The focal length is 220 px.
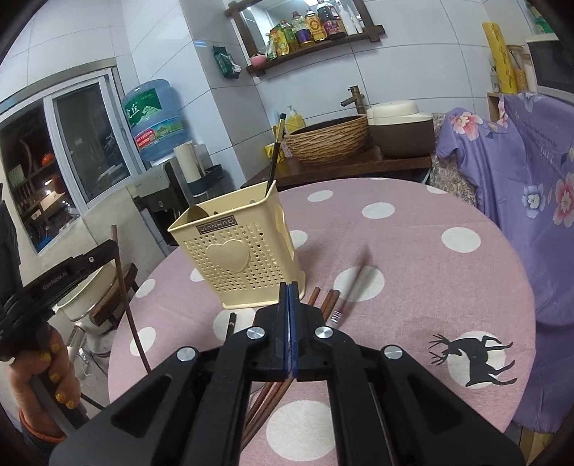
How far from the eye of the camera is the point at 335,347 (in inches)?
2.71

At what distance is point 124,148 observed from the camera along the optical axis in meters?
0.901

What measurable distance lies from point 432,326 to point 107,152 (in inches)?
56.72

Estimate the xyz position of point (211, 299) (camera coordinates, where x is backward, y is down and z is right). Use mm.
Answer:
(-359, 116, -131)

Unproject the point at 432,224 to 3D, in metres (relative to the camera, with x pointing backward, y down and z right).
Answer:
(-0.330, -0.014, 0.255)

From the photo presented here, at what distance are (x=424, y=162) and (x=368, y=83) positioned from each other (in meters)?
0.589

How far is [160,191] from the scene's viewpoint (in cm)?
86.6

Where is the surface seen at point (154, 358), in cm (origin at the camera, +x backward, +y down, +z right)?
(-26.5, 20.0, -21.1)

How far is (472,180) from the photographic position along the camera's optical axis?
0.502 metres

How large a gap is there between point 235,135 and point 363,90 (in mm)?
685

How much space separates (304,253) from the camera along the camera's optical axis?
39.1 cm

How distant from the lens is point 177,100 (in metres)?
0.881

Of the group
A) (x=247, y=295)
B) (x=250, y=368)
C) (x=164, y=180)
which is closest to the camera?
(x=250, y=368)

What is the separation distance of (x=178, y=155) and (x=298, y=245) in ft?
2.255

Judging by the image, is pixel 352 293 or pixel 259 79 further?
pixel 259 79

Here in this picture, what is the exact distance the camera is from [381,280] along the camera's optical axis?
27.9 centimetres

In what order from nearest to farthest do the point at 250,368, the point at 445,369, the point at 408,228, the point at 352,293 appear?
the point at 250,368 → the point at 445,369 → the point at 352,293 → the point at 408,228

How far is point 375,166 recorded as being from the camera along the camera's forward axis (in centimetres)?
69.6

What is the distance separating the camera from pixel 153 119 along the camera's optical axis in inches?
29.82

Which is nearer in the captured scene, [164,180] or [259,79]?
[164,180]

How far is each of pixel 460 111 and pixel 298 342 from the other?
35.24 inches

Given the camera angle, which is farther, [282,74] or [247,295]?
[282,74]

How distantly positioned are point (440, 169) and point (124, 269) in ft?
3.603
